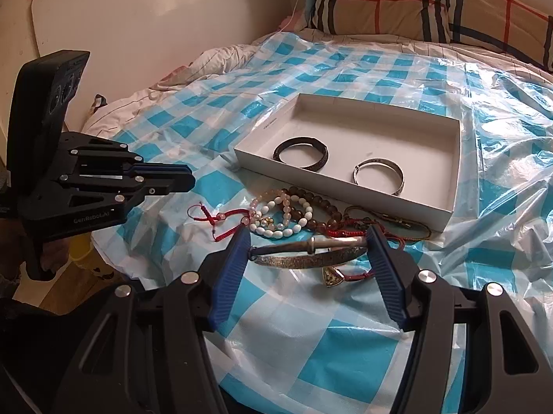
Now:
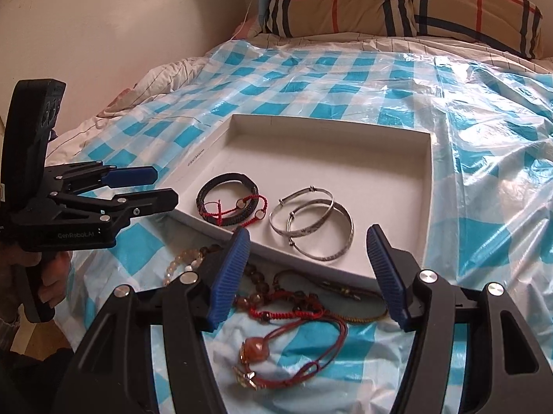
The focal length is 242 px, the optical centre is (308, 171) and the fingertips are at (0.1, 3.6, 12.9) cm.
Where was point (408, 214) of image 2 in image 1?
[442, 175]
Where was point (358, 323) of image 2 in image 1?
[410, 241]
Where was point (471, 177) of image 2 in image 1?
[489, 153]
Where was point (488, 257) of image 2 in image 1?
[500, 206]
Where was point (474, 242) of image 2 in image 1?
[490, 196]
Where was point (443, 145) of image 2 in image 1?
[469, 131]
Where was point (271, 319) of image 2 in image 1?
[346, 237]
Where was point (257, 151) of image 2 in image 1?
[321, 123]
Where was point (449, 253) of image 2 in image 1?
[472, 201]
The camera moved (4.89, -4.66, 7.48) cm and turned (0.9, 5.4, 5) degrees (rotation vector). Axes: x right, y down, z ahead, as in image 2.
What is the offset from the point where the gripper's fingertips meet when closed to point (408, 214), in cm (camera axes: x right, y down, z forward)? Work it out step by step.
Same point in image 1: (442, 175)
Lens distortion: too large to triangulate
Depth ≈ 22.1 cm
Right of the camera ≈ 9.8 cm
Down from the camera ≈ 4.2 cm
From the fingertips = (right, down, depth) - fingertips = (9.8, 4.2, 22.1) - (0.1, 3.6, 12.9) = (9.7, 0.6, 9.2) cm
Would the fingertips close on that exact spot? no
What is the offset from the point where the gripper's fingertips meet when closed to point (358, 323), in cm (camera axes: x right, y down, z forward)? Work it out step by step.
Same point in image 1: (410, 241)
Lens distortion: too large to triangulate
Depth ≈ 14.6 cm
Right of the camera ≈ 3.6 cm
Down from the camera ≈ 10.9 cm
From the fingertips = (right, down, depth) - fingertips = (3.6, 10.9, 14.6) - (0.1, 3.6, 12.9) = (3.5, 7.3, 1.7) cm
Would the fingertips close on that exact spot? no
